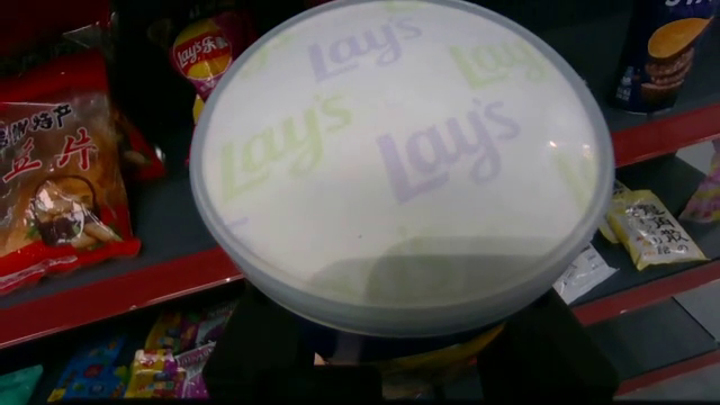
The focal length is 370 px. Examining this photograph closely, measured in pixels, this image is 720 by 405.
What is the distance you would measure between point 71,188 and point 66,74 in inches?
5.94

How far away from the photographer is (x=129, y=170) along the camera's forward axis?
1.670 feet

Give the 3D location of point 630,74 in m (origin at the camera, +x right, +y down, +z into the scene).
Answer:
(0.313, -0.152, 0.423)

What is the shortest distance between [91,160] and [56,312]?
0.552 feet

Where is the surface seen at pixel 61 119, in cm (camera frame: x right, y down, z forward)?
(-34.4, -10.1, 42.9)

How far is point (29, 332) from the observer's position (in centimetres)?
38.8

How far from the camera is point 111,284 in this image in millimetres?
392

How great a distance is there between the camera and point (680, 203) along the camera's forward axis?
818 millimetres

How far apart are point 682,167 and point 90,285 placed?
3.844ft

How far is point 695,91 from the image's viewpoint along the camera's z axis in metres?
0.427

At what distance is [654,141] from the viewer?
1.350 feet

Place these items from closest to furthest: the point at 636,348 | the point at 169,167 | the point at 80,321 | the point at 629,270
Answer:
the point at 80,321
the point at 169,167
the point at 629,270
the point at 636,348

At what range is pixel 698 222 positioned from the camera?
81.4 cm

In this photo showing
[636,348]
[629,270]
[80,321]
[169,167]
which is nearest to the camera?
[80,321]

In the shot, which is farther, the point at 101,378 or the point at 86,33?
the point at 101,378

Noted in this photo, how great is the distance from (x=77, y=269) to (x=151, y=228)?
0.277 ft

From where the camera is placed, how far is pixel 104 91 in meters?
0.462

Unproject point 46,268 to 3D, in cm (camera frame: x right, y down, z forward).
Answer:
(-33.7, 6.6, 40.0)

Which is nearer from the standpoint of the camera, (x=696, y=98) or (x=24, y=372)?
(x=696, y=98)

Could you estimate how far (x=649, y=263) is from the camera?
28.74 inches

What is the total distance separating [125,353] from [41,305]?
516 mm

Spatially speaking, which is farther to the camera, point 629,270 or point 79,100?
point 629,270

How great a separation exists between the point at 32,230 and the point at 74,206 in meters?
0.052
